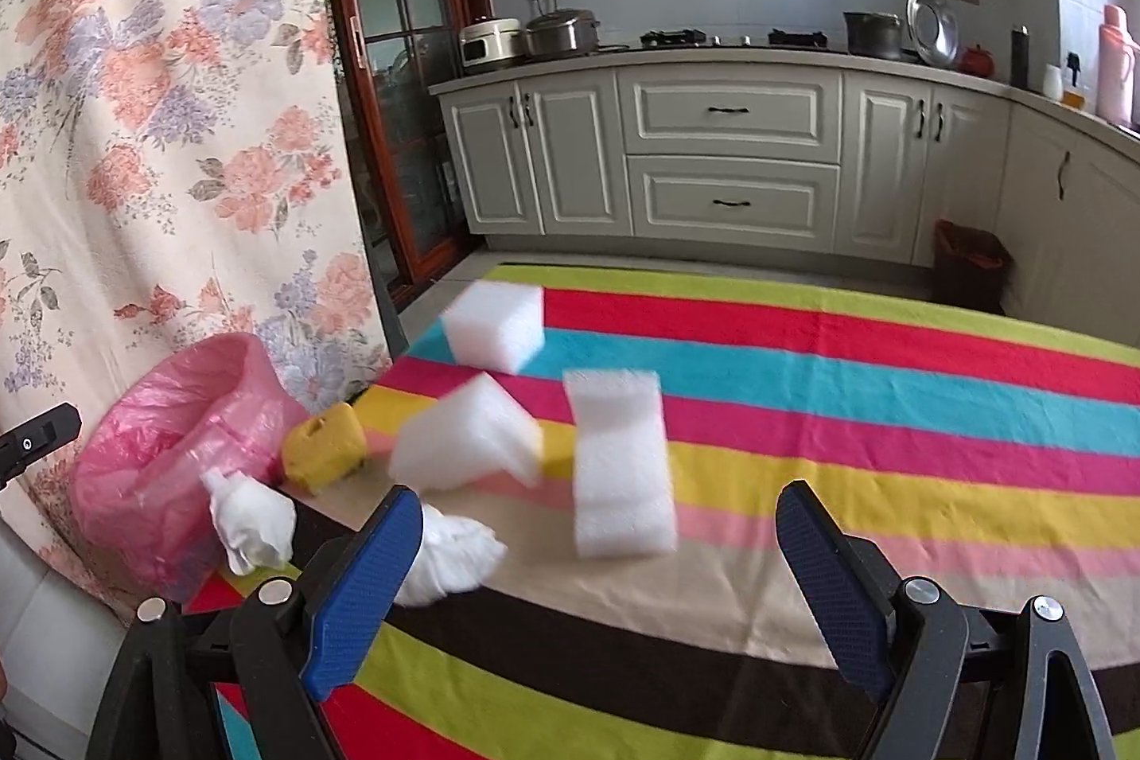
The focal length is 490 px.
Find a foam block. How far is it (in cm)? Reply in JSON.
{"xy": [493, 326], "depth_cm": 36.8}
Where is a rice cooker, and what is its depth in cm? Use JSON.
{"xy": [493, 42], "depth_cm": 164.2}
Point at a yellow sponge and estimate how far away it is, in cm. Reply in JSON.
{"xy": [325, 448], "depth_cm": 30.4}
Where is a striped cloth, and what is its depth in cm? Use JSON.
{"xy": [639, 714], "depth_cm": 18.0}
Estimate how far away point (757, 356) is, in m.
0.368
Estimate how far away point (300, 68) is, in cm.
49.1
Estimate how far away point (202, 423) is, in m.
0.252
